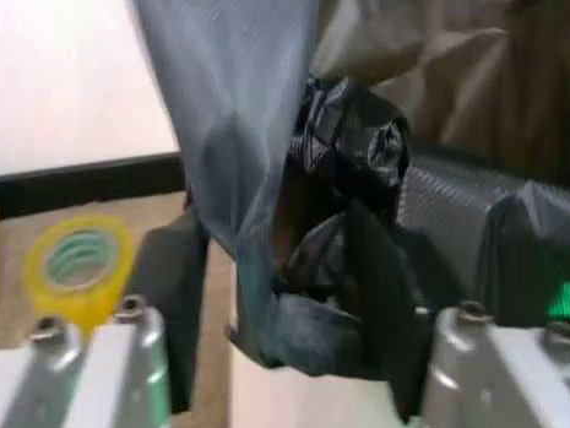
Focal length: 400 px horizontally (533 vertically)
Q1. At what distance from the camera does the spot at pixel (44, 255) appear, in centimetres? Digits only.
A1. 42.4

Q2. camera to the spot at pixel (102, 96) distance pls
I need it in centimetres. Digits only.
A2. 49.9

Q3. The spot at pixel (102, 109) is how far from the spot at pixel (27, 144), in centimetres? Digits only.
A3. 10.4

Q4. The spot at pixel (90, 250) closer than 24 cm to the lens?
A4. no

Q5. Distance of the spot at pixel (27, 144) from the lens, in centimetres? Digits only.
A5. 49.1

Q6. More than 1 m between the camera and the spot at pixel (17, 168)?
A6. no

